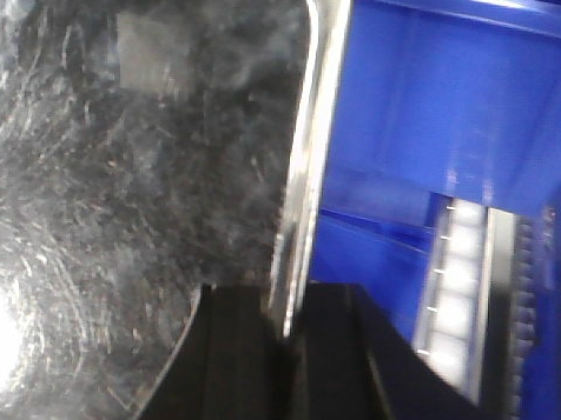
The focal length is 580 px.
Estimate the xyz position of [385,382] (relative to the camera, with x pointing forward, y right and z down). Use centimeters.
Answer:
(8.6, 1.5, 2.4)

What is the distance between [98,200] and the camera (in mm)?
151

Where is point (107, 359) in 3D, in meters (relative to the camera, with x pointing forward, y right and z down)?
(0.147, -0.043, 0.037)

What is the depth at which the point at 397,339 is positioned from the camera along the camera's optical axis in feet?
0.324

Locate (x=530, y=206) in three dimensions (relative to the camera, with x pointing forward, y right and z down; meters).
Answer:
(0.455, 0.192, -0.003)

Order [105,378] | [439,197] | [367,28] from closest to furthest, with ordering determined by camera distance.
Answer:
1. [105,378]
2. [367,28]
3. [439,197]

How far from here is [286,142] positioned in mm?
158

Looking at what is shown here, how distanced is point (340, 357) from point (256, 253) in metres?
0.061

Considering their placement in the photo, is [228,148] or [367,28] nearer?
[228,148]

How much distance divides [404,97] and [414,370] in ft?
1.158

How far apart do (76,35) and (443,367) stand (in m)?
0.354

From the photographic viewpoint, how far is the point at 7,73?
16.1cm

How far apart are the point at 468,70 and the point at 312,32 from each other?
244mm

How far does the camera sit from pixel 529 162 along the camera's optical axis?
1.412 ft

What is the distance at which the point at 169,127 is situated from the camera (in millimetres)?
155

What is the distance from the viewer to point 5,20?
16.7cm

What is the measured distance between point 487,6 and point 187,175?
0.887ft

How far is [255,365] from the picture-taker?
9.7 cm

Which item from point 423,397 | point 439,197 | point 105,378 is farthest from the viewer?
point 439,197

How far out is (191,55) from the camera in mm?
156

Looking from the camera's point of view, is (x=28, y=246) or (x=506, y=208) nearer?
(x=28, y=246)

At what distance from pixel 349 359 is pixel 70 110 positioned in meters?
0.105

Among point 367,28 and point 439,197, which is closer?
point 367,28
